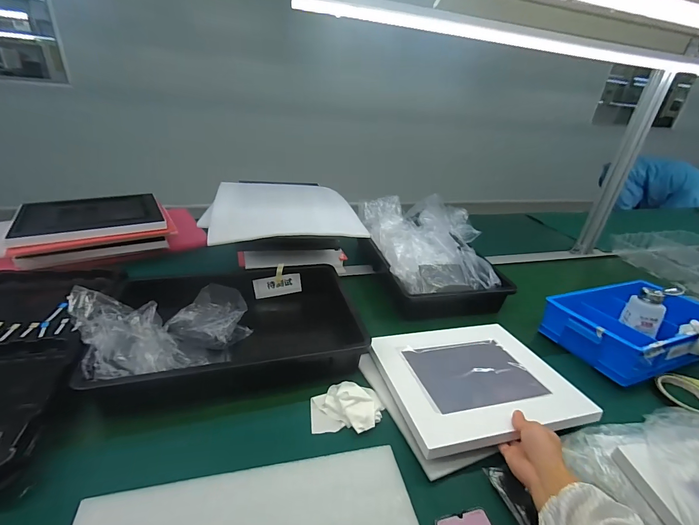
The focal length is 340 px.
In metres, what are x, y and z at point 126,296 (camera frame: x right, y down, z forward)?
(-0.419, 0.063, 0.640)

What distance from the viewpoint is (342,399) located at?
524 millimetres

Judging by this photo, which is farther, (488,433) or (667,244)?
(667,244)

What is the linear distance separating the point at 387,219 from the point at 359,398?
560 millimetres

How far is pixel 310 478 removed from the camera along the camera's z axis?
1.431ft

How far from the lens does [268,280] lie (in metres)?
0.764

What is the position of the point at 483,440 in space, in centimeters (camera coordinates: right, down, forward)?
(18.0, 23.8, 45.7)

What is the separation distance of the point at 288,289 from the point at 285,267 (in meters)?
0.053

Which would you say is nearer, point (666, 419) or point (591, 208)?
point (666, 419)

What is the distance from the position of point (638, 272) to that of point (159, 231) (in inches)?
53.88

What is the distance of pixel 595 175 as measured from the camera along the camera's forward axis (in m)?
1.082

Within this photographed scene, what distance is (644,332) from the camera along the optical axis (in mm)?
672

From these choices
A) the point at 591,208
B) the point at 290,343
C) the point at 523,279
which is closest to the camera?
the point at 290,343

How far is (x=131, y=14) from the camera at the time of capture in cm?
185.3

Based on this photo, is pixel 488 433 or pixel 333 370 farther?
pixel 333 370

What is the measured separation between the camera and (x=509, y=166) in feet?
4.236

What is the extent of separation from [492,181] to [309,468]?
123.4 centimetres

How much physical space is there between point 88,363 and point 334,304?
44.4 centimetres

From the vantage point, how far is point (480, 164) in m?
1.346

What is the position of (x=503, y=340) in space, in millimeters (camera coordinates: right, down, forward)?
(303, 154, 670)

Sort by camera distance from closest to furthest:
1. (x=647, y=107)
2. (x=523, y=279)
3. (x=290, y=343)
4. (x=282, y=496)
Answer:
(x=282, y=496) < (x=290, y=343) < (x=647, y=107) < (x=523, y=279)

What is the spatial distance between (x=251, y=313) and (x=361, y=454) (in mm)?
414

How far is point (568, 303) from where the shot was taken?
713 mm
